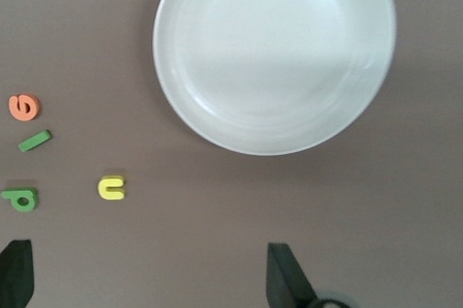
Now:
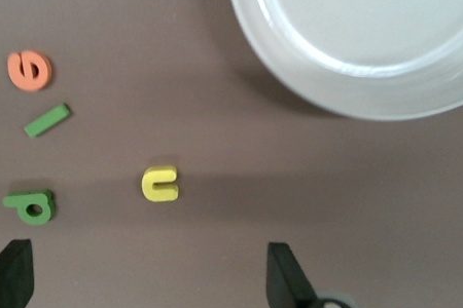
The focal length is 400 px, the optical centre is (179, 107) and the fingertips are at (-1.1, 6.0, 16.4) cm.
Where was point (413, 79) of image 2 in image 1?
[282, 127]
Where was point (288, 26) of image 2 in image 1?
[196, 90]
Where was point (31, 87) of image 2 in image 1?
[24, 118]
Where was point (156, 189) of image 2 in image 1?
[108, 191]
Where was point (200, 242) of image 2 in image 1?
[138, 229]
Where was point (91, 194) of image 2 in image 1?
[63, 192]
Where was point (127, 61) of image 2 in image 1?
[90, 104]
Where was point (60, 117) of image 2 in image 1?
[43, 139]
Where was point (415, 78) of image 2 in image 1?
[283, 127]
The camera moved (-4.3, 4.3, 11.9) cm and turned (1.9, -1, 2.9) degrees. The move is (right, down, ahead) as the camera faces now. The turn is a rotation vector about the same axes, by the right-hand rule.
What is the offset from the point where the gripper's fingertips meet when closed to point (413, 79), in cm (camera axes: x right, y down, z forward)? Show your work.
In image 1: (282, 127)
Lens distortion: small
With the camera's turn undone = (282, 127) rotated by (-1.9, 1, -2.9) degrees = (291, 135)
Shift in x = 291 − 413 = -122 px
Pixels from centre = 291 − 179 = 112 px
Depth = (focal length × move right − pixels from centre × move ahead) ÷ shift = (400 × (-4.3) − 112 × 11.9) ÷ (-122) = (-1720 − 1332.8) ÷ (-122) = -3052.8 ÷ (-122) = 25.0 cm
Right of the camera ≈ 14.8 cm
Down from the camera ≈ -1.8 cm
From the fingertips = (right, down, depth) − fingertips = (14.8, -1.8, 25.0) − (-1.1, 6.0, 16.4) = (15.9, -7.8, 8.6) cm
Between the fingers? no
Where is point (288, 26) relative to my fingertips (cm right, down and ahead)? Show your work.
In image 1: (196, 90)
Lens distortion: small
With the camera's turn undone = (196, 90) rotated by (-1.9, 1, -2.9) degrees = (202, 102)
Shift in x = 202 − 288 = -86 px
Pixels from centre = 202 − 179 = 23 px
Depth = (focal length × move right − pixels from centre × move ahead) ÷ shift = (400 × (-4.3) − 23 × 11.9) ÷ (-86) = (-1720 − 273.7) ÷ (-86) = -1993.7 ÷ (-86) = 23.2 cm
Right of the camera = (x − centre x) × depth ÷ focal length = (288 − 179) × 23.2 ÷ 400 = 6.3 cm
Down from the camera = (y − centre y) × depth ÷ focal length = (26 − 107) × 23.2 ÷ 400 = -4.7 cm
From the fingertips = (right, down, depth) − fingertips = (6.3, -4.7, 23.2) − (-1.1, 6.0, 16.4) = (7.4, -10.7, 6.8) cm
Between the fingers? no
